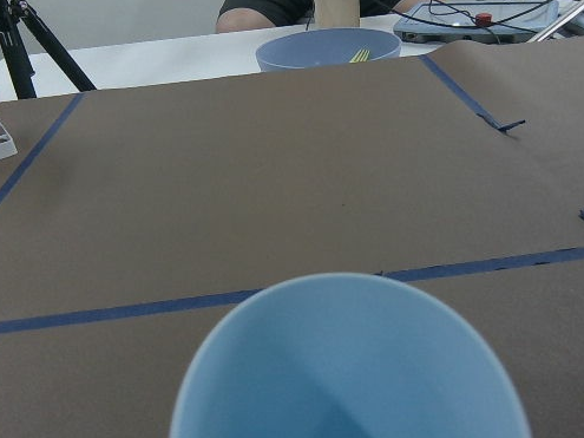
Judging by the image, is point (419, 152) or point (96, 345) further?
point (419, 152)

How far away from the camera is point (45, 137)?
0.531 m

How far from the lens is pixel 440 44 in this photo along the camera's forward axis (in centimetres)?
102.1

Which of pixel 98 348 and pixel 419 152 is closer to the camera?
pixel 98 348

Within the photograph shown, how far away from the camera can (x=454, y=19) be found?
1.042 meters

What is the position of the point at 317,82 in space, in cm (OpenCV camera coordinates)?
(2.8, -15.0, 59.3)

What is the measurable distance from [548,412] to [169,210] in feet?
0.875

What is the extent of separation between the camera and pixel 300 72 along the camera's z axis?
0.628 meters

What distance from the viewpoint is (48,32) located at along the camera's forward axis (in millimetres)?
782

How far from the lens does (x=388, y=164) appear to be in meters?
0.415

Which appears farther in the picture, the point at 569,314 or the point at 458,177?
the point at 458,177

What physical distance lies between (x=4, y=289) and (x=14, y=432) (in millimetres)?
114

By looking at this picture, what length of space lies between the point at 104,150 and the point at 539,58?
46.6 centimetres

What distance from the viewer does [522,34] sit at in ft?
3.097

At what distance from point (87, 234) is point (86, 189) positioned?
6.9 centimetres

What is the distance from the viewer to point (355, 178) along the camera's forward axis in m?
0.403

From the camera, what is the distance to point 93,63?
1.138 meters

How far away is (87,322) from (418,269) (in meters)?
0.181

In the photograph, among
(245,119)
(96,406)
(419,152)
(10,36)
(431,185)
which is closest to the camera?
(96,406)

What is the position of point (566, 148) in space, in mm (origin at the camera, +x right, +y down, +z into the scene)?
(208, -54, 409)

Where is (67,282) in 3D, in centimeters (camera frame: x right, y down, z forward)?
(-13.3, 3.8, 33.0)

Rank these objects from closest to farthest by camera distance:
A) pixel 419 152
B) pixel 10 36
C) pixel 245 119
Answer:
pixel 419 152
pixel 245 119
pixel 10 36

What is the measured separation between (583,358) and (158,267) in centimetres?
23.0
